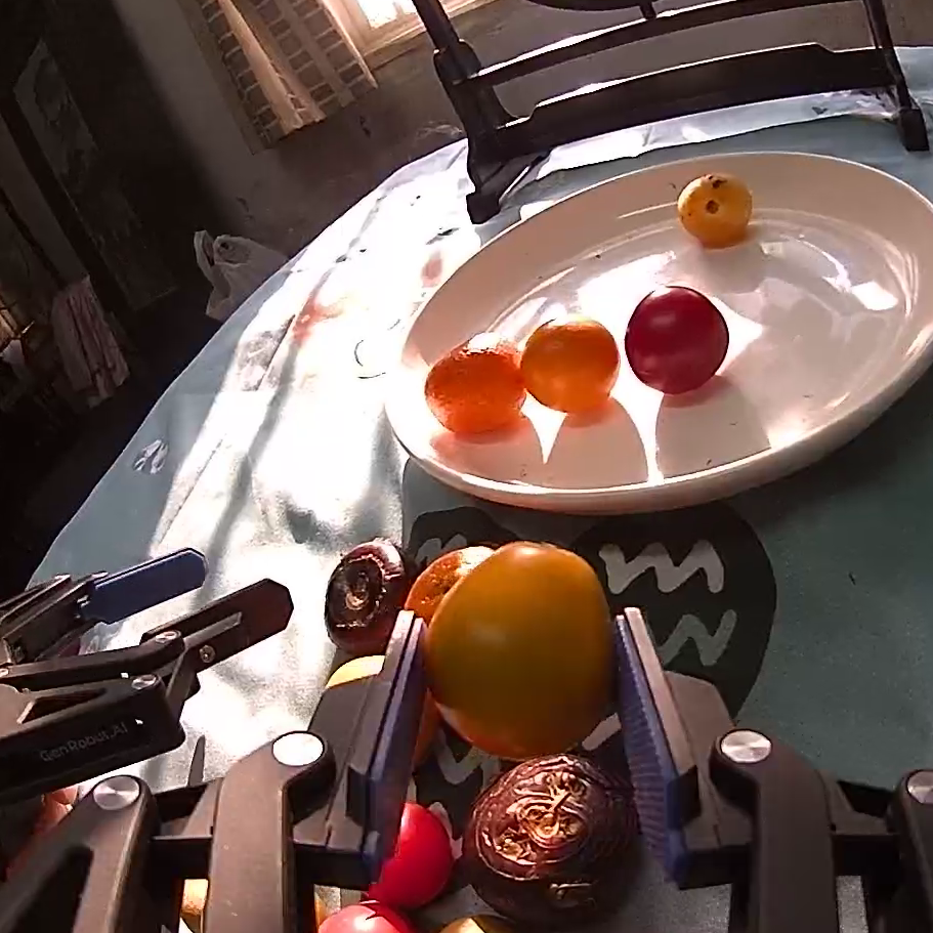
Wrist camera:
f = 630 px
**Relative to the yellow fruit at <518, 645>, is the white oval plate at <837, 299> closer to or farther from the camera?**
farther

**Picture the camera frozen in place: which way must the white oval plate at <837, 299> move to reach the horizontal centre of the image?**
left

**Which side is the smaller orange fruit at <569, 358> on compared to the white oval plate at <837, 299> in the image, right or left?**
left

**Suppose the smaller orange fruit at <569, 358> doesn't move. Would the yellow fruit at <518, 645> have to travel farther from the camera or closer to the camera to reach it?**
farther

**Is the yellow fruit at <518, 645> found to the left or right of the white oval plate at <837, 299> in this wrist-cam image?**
left

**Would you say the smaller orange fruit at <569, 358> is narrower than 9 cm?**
Yes

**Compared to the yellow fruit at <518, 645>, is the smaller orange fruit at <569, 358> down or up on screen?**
up

